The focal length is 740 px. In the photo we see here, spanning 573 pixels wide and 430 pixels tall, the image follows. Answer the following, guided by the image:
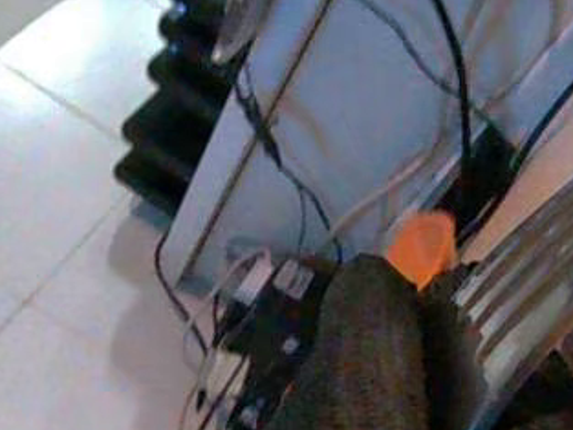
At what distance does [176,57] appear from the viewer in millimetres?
815

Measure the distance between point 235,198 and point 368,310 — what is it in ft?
2.524

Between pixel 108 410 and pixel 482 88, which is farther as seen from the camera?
pixel 108 410

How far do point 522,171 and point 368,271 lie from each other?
0.492m

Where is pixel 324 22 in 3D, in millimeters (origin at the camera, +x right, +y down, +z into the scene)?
(34, -160, 614)

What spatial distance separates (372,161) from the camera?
69.0 cm

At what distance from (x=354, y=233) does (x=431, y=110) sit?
192 millimetres

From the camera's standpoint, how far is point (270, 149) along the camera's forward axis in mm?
677

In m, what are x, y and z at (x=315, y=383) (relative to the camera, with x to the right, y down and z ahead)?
(0.003, 0.015, 0.067)

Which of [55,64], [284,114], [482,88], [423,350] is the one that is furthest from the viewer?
[55,64]

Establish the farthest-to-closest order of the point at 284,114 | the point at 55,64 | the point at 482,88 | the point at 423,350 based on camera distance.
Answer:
1. the point at 55,64
2. the point at 284,114
3. the point at 482,88
4. the point at 423,350

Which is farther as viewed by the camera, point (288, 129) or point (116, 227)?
point (116, 227)

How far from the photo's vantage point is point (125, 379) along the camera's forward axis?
0.922m

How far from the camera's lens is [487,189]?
1.922 feet

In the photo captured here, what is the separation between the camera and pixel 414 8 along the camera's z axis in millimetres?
564

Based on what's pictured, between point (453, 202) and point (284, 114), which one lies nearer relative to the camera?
point (453, 202)

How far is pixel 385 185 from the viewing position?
699 mm

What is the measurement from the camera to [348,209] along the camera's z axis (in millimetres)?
751

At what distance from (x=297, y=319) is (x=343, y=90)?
25.2cm

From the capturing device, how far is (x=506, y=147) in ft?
1.918

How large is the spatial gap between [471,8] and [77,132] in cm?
69.6

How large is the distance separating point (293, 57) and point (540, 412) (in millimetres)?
609

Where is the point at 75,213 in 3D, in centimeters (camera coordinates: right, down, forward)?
(-27.8, -0.2, 101.9)
